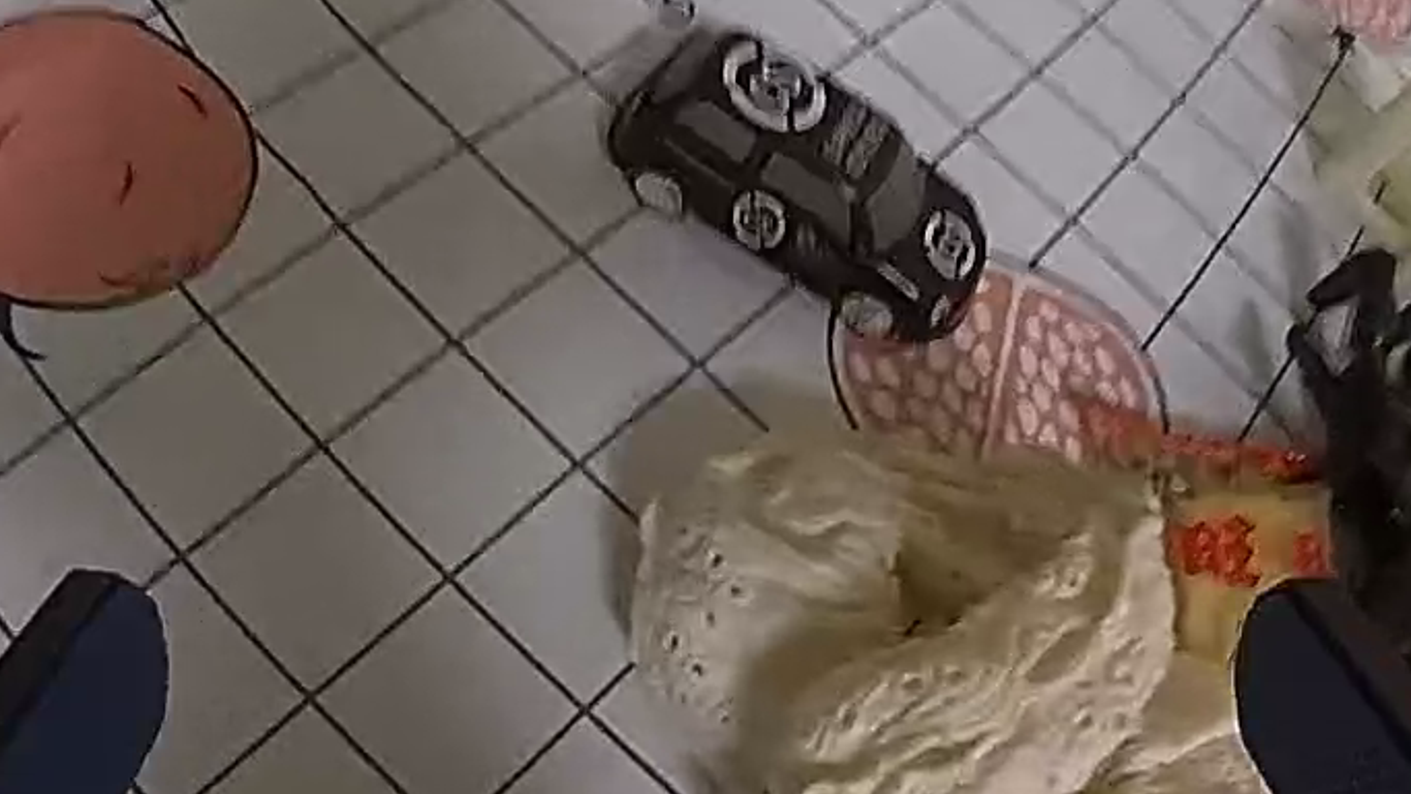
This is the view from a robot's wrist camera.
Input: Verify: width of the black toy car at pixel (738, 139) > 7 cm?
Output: No.
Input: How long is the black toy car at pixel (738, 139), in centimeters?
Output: Approximately 7.0 cm.
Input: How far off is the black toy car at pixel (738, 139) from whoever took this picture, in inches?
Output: Approximately 8.5 in.
